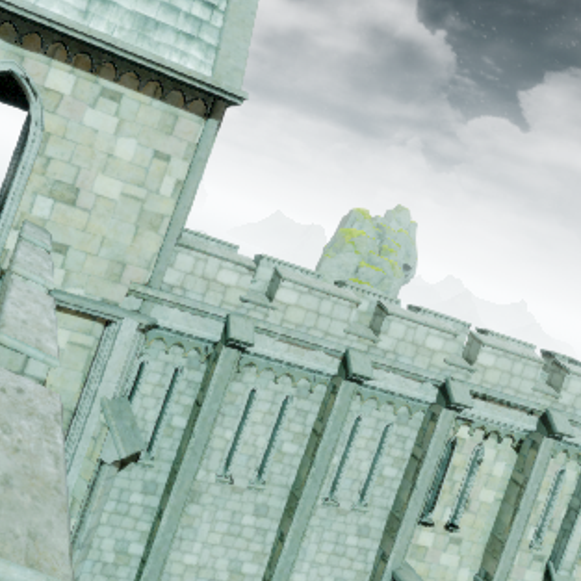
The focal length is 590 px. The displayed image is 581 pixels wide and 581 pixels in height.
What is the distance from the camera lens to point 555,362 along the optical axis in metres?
19.9

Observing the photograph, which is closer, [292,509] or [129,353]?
[129,353]

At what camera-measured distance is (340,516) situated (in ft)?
58.6

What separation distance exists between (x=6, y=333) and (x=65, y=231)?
793 cm

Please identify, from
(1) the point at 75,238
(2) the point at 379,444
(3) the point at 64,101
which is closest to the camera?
(3) the point at 64,101

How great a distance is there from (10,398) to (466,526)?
17904 millimetres

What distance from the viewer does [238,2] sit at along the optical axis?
13.4m

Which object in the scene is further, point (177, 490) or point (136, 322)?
point (177, 490)

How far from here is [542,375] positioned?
78.5 feet

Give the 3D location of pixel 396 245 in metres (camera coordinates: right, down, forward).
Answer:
(11.08, -5.28, 66.99)

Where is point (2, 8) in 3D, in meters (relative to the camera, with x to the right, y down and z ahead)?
(-5.82, -5.70, 10.62)

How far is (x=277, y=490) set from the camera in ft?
55.4

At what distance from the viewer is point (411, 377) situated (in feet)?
57.1

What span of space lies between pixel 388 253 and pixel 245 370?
50.9 metres

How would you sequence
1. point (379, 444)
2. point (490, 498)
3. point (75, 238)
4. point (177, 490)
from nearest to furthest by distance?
point (75, 238), point (177, 490), point (379, 444), point (490, 498)

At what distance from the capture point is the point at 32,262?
8788mm

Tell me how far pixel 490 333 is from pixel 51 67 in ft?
56.9

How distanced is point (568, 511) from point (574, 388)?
4.00 meters

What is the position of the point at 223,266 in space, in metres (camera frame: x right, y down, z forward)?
(-1.68, -0.64, 14.51)

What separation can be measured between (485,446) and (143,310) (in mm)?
11127

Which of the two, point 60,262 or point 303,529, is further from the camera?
point 303,529

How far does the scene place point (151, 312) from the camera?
14.1 meters

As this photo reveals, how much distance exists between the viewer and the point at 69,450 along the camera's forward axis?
1396 cm
